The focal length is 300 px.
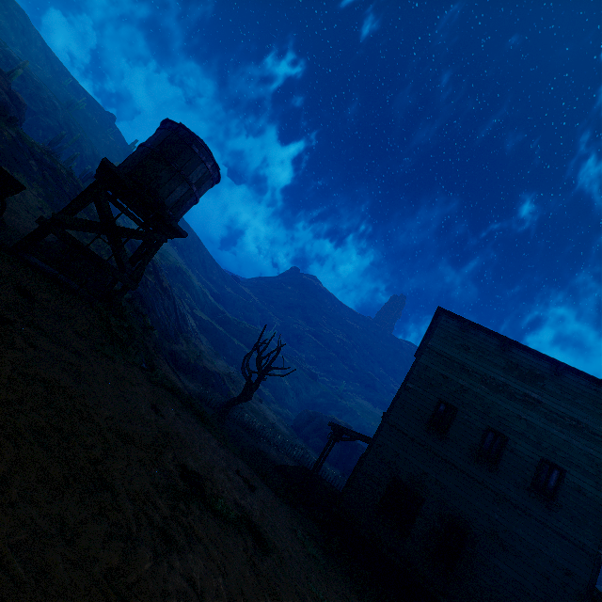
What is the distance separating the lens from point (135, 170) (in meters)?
9.48

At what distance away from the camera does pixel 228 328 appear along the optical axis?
6025 centimetres

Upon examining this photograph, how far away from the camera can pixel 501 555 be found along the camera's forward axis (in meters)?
10.7

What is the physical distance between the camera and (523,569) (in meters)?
10.4

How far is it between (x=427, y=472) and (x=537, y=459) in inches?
165

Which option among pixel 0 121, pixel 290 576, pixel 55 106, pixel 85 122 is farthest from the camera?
pixel 85 122

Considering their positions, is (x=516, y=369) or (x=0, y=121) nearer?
(x=516, y=369)

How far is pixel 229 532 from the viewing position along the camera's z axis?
4.61m

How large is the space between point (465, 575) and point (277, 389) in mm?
51524

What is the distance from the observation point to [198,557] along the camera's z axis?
3.28 m

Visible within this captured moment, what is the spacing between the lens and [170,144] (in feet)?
32.3

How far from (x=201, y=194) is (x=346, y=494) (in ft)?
43.3

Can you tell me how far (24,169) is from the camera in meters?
17.7

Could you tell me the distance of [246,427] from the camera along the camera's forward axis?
68.6 feet

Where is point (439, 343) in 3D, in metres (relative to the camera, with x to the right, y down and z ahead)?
(6.61, 2.04, 14.34)

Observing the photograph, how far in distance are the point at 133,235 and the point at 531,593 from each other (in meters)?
17.4

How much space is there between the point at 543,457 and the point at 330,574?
9.60 meters

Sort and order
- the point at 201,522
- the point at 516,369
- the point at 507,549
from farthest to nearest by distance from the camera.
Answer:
the point at 516,369
the point at 507,549
the point at 201,522

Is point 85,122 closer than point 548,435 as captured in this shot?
No

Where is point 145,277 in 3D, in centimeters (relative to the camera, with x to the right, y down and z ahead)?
(-1360, -210, 2630)

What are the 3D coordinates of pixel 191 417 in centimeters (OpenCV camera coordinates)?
(-342, 363, 941)

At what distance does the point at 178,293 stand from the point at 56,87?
164 ft

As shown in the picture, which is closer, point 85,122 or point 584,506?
point 584,506
